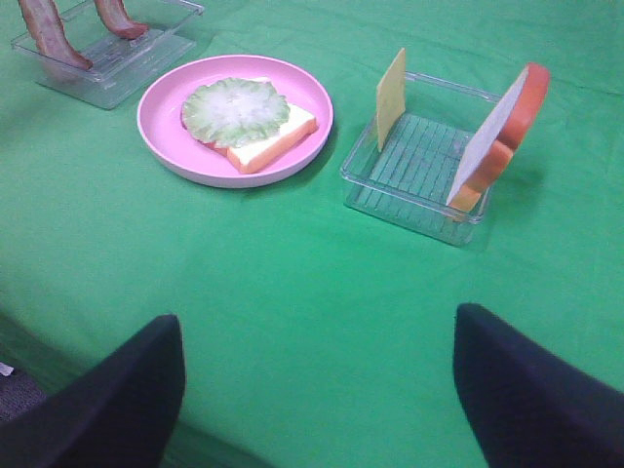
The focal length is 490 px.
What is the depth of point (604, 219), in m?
0.483
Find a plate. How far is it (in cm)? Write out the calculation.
Pixel: (200, 165)
Opposite edges: (137, 121), (331, 121)
Size in the image = 331 - 137 = 194 px
Real size: about 19.9 cm
Depth = focal length * real size / size in the image = 490 * 19.9 / 194 = 50.3 cm
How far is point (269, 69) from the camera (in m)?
0.588
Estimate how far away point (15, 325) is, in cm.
39.6
